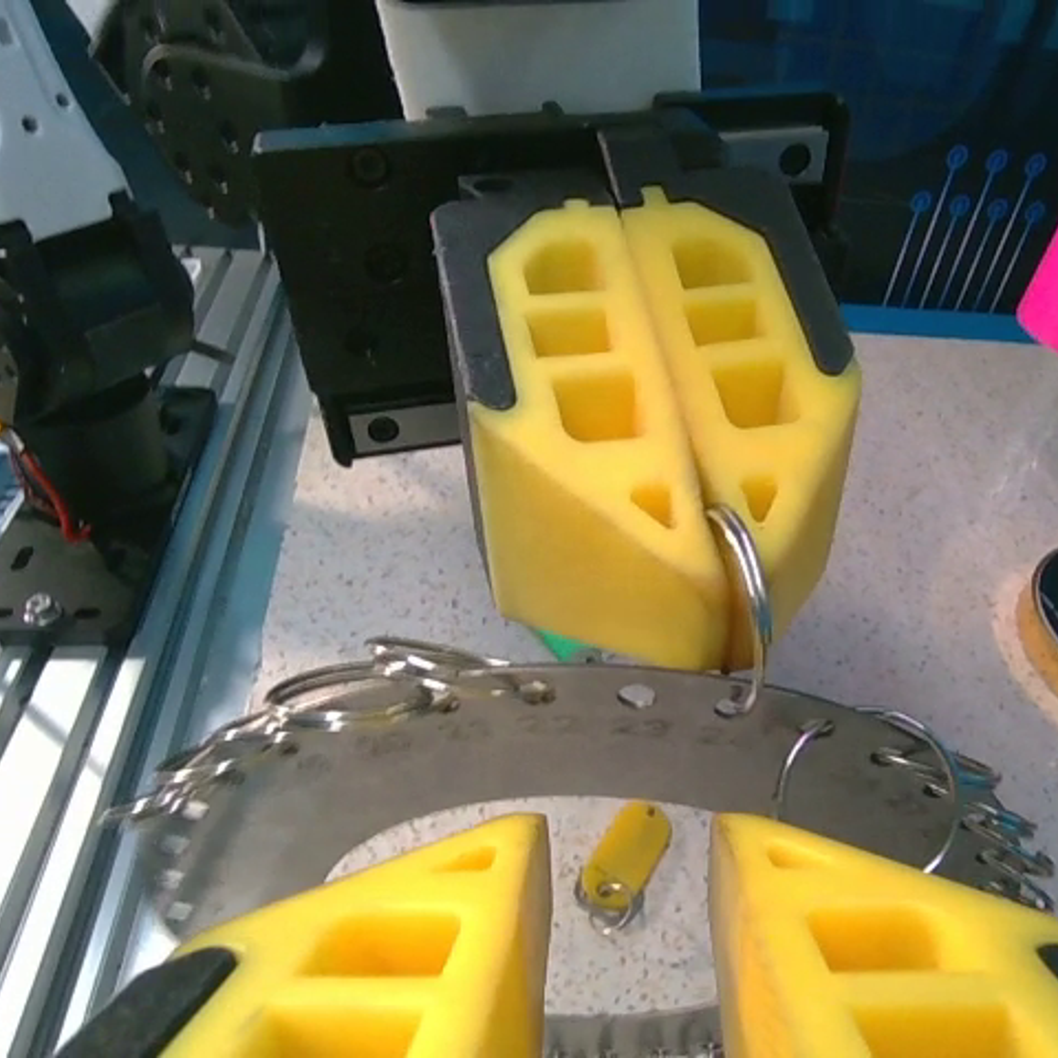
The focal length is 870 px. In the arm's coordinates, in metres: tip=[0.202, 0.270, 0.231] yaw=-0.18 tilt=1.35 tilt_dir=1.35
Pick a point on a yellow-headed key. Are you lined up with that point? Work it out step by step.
Yellow-headed key: pixel (627, 847)
Going straight down, the gripper lands: below the image
Offset right in the image ≈ 0.034 m
Offset up in the image ≈ 0.131 m
Image right, in the arm's axes = (cos(yaw), sin(yaw)) = (cos(-0.18), sin(-0.18)) = (0.984, -0.179)
Image up, in the arm's axes = (-sin(yaw), cos(yaw)) = (0.179, 0.984)
Move = offset right · image right + offset up · image up = 0.034 · (0.984, -0.179) + 0.131 · (0.179, 0.984) = (0.057, 0.123) m
New position = tip + move = (0.202, 0.270) + (0.057, 0.123) = (0.259, 0.393) m
Length of the move = √(0.057² + 0.123²) = 0.136 m
Lined up (within 0.02 m)? 0.136 ≥ 0.02, so no
